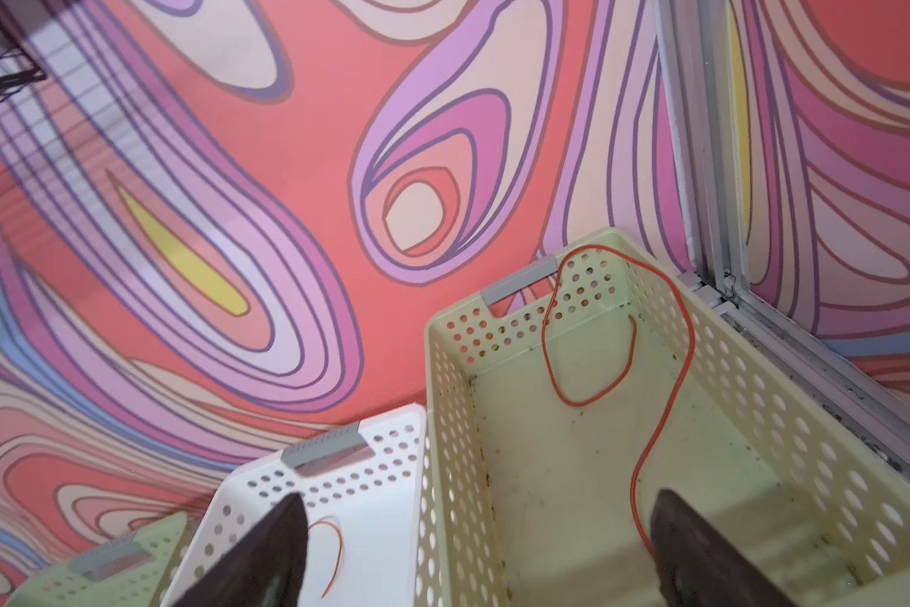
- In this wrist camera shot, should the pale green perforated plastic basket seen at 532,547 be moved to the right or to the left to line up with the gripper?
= left
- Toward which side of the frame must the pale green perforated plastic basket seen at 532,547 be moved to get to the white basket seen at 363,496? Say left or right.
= left
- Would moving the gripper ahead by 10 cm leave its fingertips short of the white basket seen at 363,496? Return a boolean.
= True
